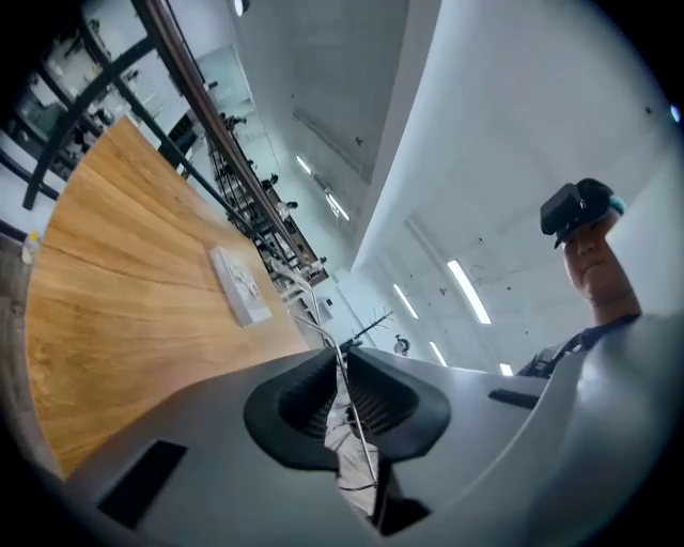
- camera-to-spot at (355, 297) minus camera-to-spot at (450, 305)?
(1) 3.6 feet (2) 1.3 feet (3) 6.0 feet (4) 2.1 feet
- 3
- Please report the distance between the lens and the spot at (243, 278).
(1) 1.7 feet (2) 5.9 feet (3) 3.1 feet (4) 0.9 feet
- 1
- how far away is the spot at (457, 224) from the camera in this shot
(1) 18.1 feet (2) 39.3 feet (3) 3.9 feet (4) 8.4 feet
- 4
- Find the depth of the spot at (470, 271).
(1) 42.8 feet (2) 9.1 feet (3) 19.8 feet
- 2
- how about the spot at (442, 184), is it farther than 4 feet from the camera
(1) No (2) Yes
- 2
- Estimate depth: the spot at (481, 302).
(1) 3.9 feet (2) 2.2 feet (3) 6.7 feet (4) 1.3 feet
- 3
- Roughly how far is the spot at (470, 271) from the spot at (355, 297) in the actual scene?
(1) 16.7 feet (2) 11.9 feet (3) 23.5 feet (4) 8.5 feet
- 2
